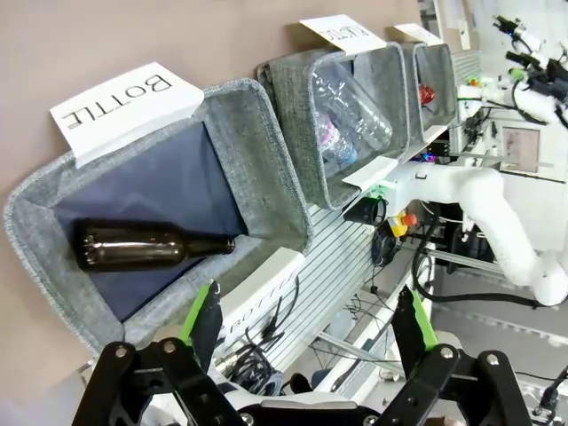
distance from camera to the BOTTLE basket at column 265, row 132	35.6 centimeters.
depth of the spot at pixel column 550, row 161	194.2 centimeters.
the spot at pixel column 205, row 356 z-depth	11.6 centimeters.
